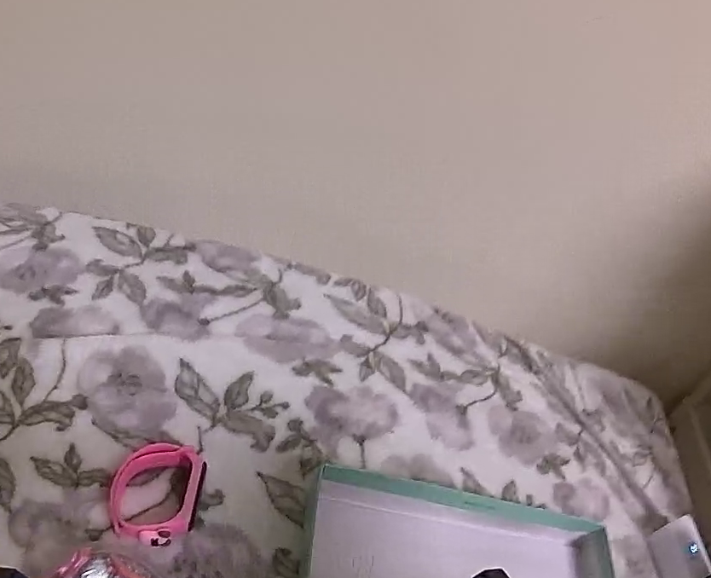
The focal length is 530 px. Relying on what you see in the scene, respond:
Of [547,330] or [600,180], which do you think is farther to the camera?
[547,330]

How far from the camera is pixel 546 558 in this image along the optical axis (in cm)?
32.9

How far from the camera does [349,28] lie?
393 mm

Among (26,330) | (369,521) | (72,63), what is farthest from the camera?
(72,63)

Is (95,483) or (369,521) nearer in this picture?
(95,483)

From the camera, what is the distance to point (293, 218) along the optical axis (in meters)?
0.48

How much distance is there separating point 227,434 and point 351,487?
0.09m

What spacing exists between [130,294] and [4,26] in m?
0.29

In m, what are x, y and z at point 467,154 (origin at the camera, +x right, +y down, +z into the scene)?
(0.102, -0.123, 0.454)

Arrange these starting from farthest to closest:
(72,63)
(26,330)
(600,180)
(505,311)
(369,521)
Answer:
(505,311)
(600,180)
(72,63)
(26,330)
(369,521)

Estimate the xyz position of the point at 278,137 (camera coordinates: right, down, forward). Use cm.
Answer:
(-6.1, -13.3, 44.1)

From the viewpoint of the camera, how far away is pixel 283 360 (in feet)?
1.26

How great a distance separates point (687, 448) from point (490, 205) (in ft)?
1.35

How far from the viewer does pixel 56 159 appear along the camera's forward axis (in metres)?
0.43

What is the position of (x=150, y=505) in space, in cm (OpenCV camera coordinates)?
(-11.5, 12.1, 26.1)

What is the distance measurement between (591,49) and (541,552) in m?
0.41

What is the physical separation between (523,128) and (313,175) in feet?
0.64

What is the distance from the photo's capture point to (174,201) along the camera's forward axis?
46.3 cm

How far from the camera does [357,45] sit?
400mm

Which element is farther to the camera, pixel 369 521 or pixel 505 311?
pixel 505 311

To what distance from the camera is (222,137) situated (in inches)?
17.23

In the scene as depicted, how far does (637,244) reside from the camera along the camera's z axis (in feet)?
1.64

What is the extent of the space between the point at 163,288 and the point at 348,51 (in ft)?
0.81
